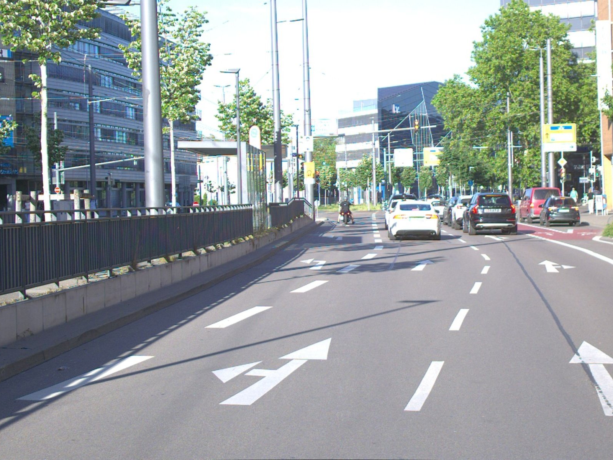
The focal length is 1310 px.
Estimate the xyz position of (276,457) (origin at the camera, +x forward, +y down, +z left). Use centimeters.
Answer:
(846, 145, 19)

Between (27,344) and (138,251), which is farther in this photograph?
(138,251)

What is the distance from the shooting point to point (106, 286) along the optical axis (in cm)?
1758

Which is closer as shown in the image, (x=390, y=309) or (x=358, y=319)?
(x=358, y=319)

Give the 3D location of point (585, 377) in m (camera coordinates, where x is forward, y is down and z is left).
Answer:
(12.48, 1.39, -2.65)

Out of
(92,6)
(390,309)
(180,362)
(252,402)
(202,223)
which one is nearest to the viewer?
(252,402)

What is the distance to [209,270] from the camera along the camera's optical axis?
2538 centimetres

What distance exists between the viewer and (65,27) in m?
17.8

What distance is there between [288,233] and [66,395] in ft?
108

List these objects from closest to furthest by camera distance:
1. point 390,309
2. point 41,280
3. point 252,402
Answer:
point 252,402
point 41,280
point 390,309

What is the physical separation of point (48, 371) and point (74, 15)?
260 inches

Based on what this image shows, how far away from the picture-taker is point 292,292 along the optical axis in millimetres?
23074

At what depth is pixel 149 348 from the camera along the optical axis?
14645 millimetres

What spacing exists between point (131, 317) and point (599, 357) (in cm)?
625

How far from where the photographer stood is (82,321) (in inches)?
632

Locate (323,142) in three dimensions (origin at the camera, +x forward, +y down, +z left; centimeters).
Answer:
(7856, -523, -99)

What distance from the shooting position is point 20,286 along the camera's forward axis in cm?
1404

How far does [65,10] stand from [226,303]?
215 inches

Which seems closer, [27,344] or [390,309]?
[27,344]

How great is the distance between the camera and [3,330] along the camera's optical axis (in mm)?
13019

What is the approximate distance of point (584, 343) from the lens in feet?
50.0

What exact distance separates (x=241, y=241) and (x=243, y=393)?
20.2m

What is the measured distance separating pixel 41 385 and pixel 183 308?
7.94 metres
